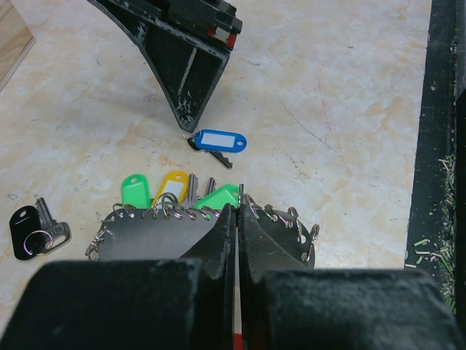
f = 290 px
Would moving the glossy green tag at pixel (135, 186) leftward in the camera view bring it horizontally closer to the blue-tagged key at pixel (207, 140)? no
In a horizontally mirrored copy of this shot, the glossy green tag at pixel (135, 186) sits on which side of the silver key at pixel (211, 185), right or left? right
